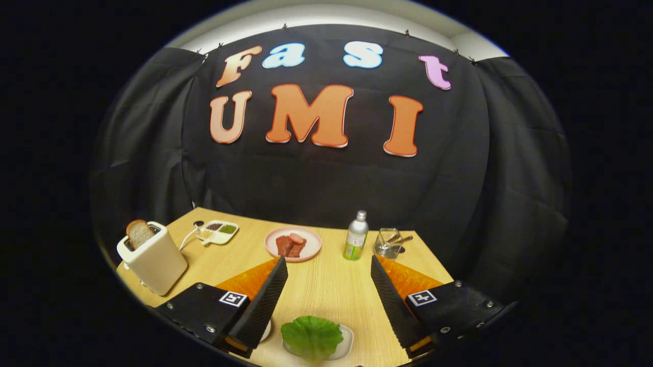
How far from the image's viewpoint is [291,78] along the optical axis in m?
0.60

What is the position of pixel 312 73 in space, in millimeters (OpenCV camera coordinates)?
(-86, -618, 584)

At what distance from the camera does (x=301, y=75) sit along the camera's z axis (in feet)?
1.94

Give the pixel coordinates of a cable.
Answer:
[189, 235]

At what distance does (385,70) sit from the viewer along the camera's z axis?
54.7 cm

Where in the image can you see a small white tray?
(348, 342)

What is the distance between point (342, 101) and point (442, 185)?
0.64 meters

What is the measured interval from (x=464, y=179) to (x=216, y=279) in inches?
43.11

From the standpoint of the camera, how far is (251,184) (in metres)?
0.80

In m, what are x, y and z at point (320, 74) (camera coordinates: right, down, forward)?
(-0.050, -0.602, 0.584)

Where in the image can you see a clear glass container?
(386, 243)

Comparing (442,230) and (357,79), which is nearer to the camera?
(357,79)

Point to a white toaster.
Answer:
(155, 259)

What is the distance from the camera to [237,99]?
65.4 centimetres

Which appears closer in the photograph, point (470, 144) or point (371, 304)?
point (371, 304)

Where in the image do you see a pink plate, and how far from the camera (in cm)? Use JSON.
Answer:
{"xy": [311, 250], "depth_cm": 50.1}

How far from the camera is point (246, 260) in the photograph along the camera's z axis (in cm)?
41.7

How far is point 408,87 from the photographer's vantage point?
0.56 metres

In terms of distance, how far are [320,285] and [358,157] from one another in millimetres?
562

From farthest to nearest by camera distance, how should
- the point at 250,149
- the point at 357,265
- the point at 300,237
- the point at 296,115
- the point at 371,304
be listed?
the point at 250,149
the point at 296,115
the point at 300,237
the point at 357,265
the point at 371,304

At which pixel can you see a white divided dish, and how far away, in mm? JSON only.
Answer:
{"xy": [219, 232], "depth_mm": 516}

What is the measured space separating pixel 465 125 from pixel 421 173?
0.40 m

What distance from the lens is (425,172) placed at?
66.9cm
